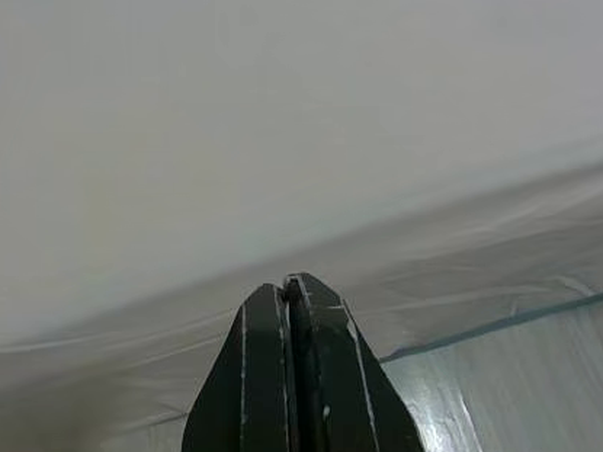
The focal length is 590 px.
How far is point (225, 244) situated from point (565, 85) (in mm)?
225

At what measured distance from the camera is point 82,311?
305 millimetres

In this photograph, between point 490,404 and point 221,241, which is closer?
point 221,241

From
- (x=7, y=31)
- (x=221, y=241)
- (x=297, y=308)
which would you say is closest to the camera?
(x=297, y=308)

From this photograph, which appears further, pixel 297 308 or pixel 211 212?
pixel 211 212

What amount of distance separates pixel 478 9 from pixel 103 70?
0.244 metres

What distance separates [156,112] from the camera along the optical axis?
0.354 metres

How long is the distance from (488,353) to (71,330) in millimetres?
560

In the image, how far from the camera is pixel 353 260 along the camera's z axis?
0.331 meters

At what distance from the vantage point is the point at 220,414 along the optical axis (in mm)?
74

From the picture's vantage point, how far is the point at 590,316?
2.495 ft

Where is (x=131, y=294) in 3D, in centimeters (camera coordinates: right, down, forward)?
(-9.0, 3.7, 30.8)

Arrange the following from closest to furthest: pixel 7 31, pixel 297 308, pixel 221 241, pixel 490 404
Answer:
1. pixel 297 308
2. pixel 221 241
3. pixel 7 31
4. pixel 490 404

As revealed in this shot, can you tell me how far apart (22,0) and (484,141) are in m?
0.315

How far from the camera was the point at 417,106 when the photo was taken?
0.360m

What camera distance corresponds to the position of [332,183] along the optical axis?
33.5 centimetres

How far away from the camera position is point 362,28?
386 millimetres

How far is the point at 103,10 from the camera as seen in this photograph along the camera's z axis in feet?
1.277

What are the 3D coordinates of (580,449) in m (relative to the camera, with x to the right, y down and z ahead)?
(0.313, 0.253, 0.690)

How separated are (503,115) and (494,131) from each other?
0.042 ft

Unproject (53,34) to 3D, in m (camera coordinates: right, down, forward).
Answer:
(-0.163, -0.126, 0.380)

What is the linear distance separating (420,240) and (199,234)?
0.122 meters

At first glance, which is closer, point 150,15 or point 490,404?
point 150,15
